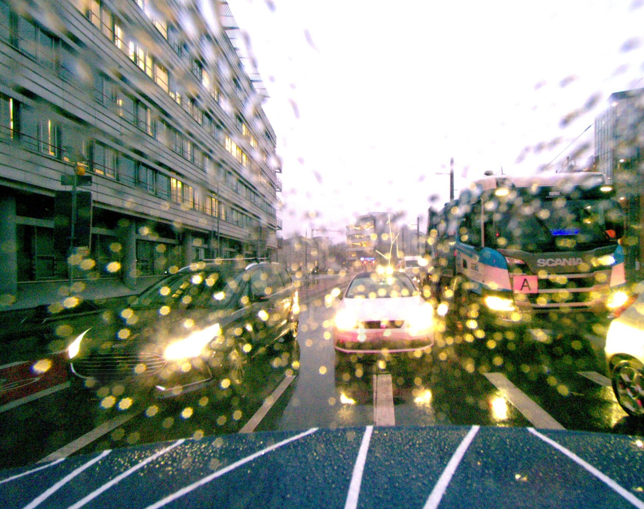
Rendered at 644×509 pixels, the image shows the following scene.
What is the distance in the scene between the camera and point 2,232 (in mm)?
12450

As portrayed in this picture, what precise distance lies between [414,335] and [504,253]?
2032 millimetres

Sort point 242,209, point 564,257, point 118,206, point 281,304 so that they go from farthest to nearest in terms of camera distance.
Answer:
point 242,209 > point 118,206 > point 281,304 > point 564,257

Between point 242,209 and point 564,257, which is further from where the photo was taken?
point 242,209

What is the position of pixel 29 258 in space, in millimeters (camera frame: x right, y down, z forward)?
(-11082, 204, 14125)

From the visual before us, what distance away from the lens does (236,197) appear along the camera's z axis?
32796mm

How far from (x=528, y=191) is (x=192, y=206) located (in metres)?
23.4

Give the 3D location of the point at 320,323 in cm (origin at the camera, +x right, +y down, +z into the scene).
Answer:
(3, 210, 952)

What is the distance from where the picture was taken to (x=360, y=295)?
8.15m

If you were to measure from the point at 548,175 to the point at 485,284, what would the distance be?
199 centimetres

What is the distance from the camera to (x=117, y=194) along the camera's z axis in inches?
665

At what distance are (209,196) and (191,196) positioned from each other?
2562mm

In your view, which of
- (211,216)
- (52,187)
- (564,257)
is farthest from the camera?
(211,216)

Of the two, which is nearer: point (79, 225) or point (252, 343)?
point (252, 343)

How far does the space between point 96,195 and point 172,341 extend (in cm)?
1463

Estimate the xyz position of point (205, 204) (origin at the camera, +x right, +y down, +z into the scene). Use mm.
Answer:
(-8606, -3724, 25943)

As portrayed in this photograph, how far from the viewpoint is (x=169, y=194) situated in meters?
21.1

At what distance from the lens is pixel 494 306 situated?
186 inches

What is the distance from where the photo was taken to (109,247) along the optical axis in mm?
18421

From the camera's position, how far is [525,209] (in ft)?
20.2

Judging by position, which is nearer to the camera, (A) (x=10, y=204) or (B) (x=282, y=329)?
(B) (x=282, y=329)

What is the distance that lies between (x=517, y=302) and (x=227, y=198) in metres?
28.6

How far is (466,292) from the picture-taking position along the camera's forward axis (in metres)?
5.70
